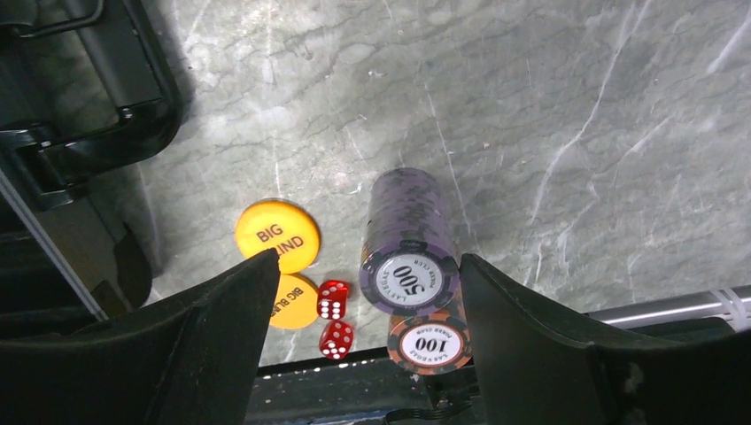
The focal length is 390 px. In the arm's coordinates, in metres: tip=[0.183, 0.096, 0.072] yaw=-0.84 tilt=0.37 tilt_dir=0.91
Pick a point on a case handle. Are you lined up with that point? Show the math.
Case handle: at (128, 139)
Spot straight below the gripper: (368, 255)
Offset right in the image ≈ -0.112 m
Offset up in the image ≈ 0.033 m
Image right, in the arm's axes = (cos(yaw), sin(yaw)) = (cos(-0.84), sin(-0.84)) = (0.667, -0.745)
Image up, in the arm's axes = (-sin(yaw), cos(yaw)) = (0.745, 0.667)
Move = offset right × image right + offset up × image up = -0.112 × (0.667, -0.745) + 0.033 × (0.745, 0.667) = (-0.050, 0.105) m
Target = tip + move = (0.183, 0.096) + (-0.050, 0.105) = (0.133, 0.201) m
Distance to move = √((-0.050)² + 0.105²) = 0.116 m
Lined up (within 0.02 m)? 0.116 ≥ 0.02, so no
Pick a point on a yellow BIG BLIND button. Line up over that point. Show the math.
Yellow BIG BLIND button: at (275, 236)
Spot straight below the gripper: (368, 255)
Offset right in the image ≈ -0.061 m
Offset up in the image ≈ -0.032 m (measured parallel to the ground, though from here the point appears above the landing spot)
Image right, in the arm's axes = (cos(yaw), sin(yaw)) = (cos(-0.84), sin(-0.84)) = (0.667, -0.745)
Image up, in the arm's axes = (-sin(yaw), cos(yaw)) = (0.745, 0.667)
Move = offset right × image right + offset up × image up = -0.061 × (0.667, -0.745) + (-0.032) × (0.745, 0.667) = (-0.065, 0.024) m
Target = tip + move = (0.183, 0.096) + (-0.065, 0.024) = (0.118, 0.120) m
Distance to move = √((-0.065)² + 0.024²) = 0.069 m
Already lined up (within 0.02 m)? 0.069 ≥ 0.02, so no
